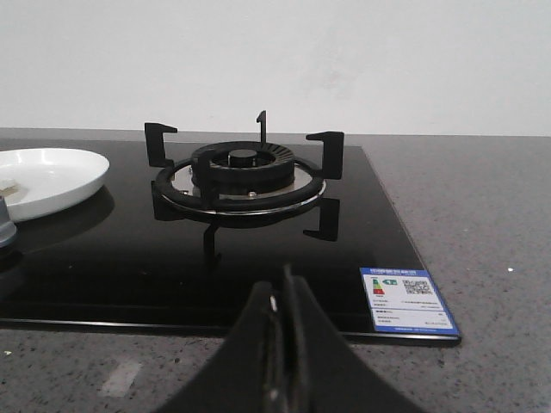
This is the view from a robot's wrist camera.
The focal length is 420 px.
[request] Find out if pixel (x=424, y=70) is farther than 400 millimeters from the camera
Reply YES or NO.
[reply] YES.
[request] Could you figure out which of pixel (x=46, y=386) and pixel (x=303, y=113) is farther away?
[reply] Pixel (x=303, y=113).
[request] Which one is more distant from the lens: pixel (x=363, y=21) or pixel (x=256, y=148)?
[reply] Pixel (x=363, y=21).
